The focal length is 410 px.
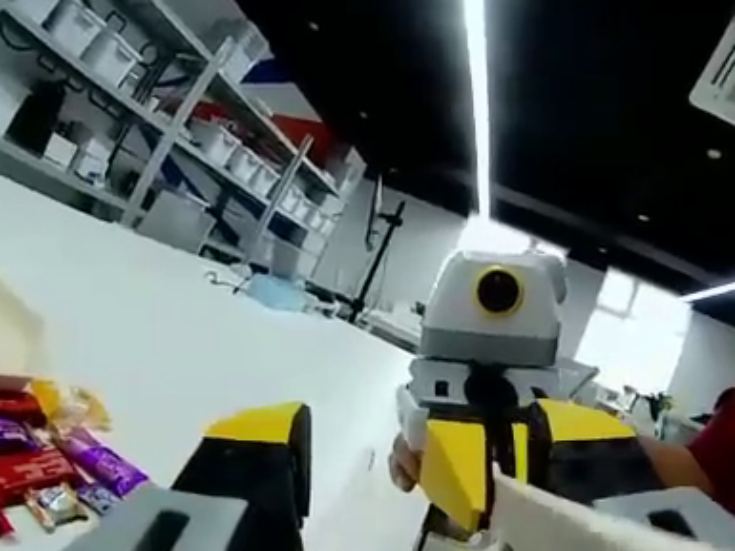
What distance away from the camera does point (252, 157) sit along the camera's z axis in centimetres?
306.6

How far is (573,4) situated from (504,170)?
2718mm

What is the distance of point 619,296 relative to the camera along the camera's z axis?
501.9cm

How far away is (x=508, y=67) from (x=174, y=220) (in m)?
2.623

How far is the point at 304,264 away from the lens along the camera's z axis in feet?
12.455

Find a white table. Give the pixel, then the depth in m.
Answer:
(176, 323), 0.665 m

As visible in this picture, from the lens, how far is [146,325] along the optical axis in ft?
1.852

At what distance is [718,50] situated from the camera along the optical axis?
1.092 meters

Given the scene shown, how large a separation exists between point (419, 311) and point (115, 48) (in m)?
3.410

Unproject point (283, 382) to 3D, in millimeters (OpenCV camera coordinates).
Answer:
(-146, 185, 670)

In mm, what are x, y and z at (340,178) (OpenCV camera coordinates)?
(-339, -1183, 4850)

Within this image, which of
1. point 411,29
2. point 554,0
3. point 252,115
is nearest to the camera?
point 554,0

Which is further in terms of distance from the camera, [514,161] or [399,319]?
[514,161]

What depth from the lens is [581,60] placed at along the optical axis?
2127 mm

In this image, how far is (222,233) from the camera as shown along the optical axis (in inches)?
145.51

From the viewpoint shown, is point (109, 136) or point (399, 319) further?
point (399, 319)

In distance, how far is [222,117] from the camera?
317.1cm

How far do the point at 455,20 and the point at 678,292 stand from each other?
5.138 metres
